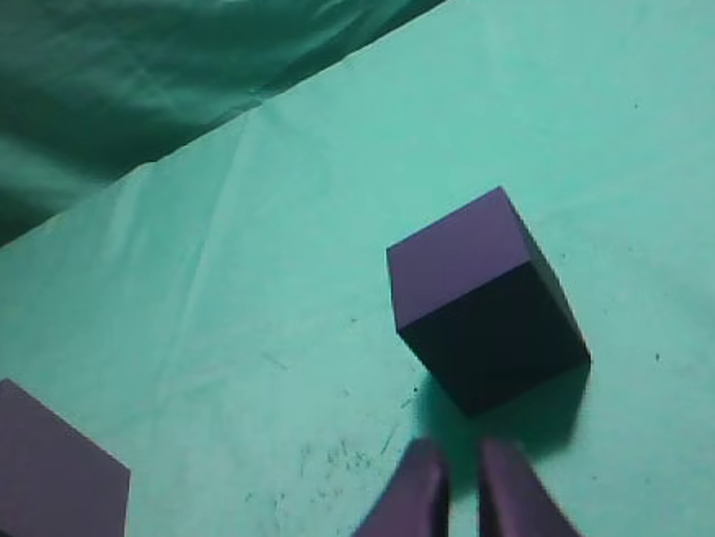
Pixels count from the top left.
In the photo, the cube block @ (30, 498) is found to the left of the gripper.
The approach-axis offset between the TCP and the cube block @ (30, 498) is 0.156m.
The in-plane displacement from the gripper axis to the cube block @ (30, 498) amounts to 0.164m left and 0.142m down.
